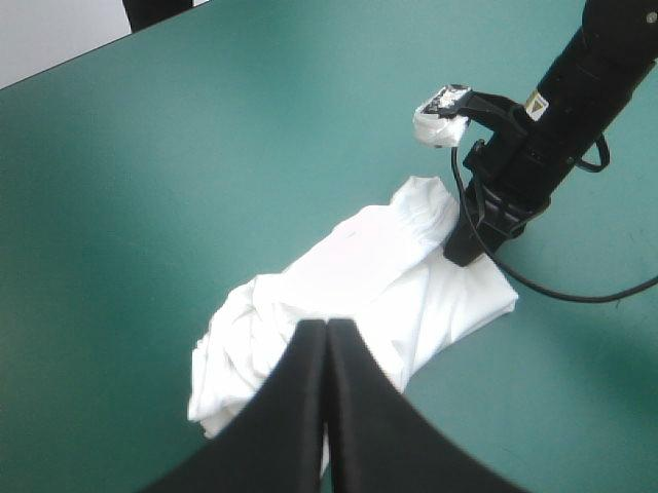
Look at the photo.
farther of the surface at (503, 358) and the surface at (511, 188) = surface at (503, 358)
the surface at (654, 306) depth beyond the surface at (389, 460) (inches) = 15.1
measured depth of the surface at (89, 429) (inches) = 16.2
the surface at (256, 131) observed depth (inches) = 20.9
